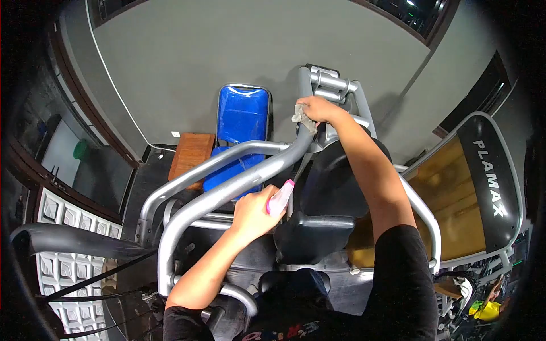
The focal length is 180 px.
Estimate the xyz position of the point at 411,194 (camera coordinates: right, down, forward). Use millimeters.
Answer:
(492, 53, 463)

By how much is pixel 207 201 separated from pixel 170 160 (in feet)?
4.986

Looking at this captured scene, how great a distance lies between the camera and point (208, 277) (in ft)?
0.936

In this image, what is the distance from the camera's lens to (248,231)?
0.324 meters

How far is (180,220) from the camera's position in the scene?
38.6 centimetres

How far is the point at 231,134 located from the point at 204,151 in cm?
30.9

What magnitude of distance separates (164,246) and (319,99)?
535mm

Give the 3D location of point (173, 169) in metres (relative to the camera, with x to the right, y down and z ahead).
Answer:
(-0.758, -0.072, 1.205)

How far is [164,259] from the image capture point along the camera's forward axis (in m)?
0.351

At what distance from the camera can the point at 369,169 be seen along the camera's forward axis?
281mm

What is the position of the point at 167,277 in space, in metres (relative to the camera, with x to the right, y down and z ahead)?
(-0.262, 0.250, 0.331)

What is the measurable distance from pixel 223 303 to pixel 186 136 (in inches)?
60.47

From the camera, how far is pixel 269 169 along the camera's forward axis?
0.451 metres

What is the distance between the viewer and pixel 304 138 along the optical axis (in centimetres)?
48.3

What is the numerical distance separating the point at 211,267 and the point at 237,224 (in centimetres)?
10.4

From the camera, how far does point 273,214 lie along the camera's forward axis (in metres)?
0.329

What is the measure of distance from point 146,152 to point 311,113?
5.837ft

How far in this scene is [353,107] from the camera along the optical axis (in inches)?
24.89
